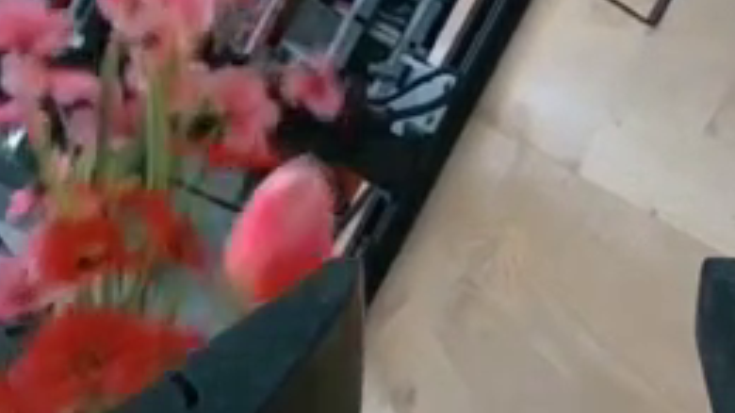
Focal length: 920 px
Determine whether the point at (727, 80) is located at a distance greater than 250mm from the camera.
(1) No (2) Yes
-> (2) Yes
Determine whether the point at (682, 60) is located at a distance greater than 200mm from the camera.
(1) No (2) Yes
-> (2) Yes
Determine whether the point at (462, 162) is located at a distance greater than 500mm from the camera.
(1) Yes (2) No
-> (1) Yes
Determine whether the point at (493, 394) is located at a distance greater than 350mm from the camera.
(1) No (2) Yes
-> (2) Yes
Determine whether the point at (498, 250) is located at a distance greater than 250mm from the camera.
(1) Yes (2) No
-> (1) Yes
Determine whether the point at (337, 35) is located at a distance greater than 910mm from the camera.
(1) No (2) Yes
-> (2) Yes
